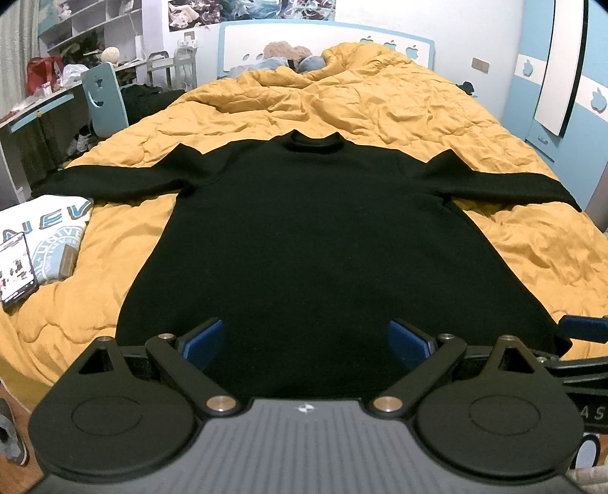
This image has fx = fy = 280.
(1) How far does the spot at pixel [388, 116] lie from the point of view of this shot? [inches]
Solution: It's roughly 31.7 inches from the lens.
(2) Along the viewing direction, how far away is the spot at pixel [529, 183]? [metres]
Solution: Approximately 0.509 metres.
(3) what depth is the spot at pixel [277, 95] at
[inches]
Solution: The spot at pixel [277, 95] sits about 35.1 inches away.
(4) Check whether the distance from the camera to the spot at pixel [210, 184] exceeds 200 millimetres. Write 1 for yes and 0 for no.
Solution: 1
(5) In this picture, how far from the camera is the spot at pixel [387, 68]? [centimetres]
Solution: Estimated at 106.7 centimetres.
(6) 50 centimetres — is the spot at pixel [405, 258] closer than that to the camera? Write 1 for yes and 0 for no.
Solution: 1
